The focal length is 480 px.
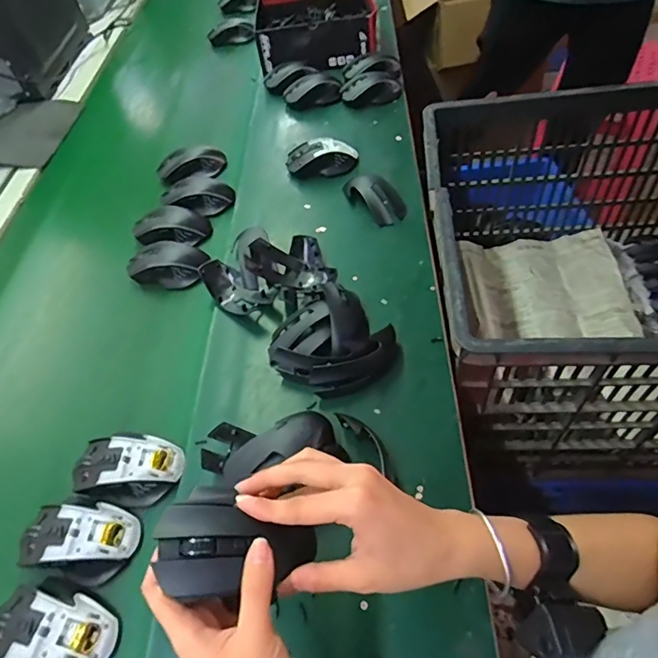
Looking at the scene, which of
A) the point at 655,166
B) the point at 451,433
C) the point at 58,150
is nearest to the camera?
the point at 451,433

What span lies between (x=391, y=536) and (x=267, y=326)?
1.250 feet

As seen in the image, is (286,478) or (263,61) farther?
(263,61)

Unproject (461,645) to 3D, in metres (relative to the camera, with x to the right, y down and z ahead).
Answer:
(0.109, 0.261, 0.400)

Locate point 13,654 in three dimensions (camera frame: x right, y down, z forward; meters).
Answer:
(-0.264, 0.273, 0.405)

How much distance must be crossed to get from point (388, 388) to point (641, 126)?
663 millimetres

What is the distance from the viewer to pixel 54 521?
0.477 meters

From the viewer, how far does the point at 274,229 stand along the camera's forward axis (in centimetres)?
74.1

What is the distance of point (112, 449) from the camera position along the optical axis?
0.513 meters

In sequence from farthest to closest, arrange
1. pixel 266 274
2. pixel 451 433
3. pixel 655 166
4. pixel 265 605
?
pixel 655 166 > pixel 266 274 > pixel 451 433 > pixel 265 605

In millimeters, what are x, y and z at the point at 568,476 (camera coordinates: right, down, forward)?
(390, 240, 786)

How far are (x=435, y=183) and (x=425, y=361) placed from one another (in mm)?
253

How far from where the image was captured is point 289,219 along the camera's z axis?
75.2cm

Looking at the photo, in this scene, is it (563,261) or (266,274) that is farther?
(563,261)

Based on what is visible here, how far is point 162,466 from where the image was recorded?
51.4cm

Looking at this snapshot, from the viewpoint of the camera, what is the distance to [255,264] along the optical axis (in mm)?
631

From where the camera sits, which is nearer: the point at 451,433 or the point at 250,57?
the point at 451,433

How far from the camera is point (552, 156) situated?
80.8cm

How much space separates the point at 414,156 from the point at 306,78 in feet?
1.012

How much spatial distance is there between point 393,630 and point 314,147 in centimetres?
67.4

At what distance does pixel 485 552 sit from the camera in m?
0.330

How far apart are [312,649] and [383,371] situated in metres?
0.278

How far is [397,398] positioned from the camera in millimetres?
538
